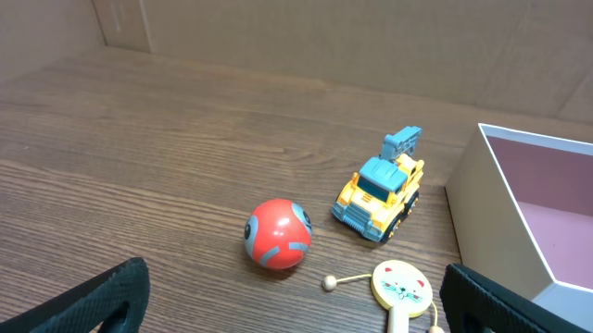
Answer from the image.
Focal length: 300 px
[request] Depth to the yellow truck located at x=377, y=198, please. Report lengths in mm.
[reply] 284
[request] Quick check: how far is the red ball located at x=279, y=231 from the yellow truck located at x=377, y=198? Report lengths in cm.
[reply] 10.4
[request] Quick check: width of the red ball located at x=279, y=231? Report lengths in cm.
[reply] 5.4
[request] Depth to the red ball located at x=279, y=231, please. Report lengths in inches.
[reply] 9.3
